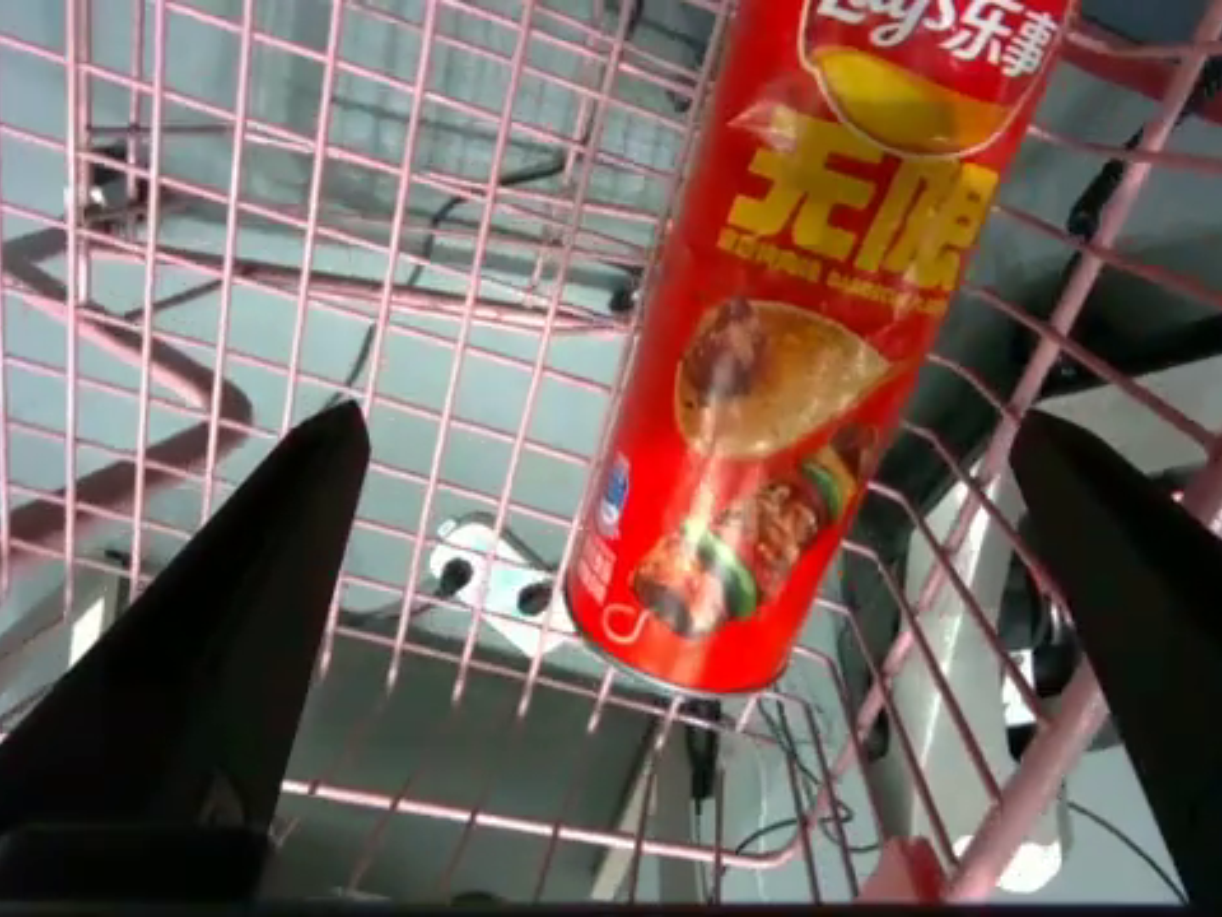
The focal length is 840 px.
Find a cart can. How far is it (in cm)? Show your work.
Location: (800, 383)
Edge pixels: (662, 261), (920, 363)
Span in pixels = √((920 - 662)² + (363 - 261)²) = 277 px
Real span ≈ 6.2 cm
Distance from the camera = focal length · real span / span in pixels = 840 · 6.2 / 277 = 18.8 cm
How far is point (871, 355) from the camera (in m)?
0.182
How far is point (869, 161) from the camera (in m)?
0.165
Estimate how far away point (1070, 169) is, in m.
0.776
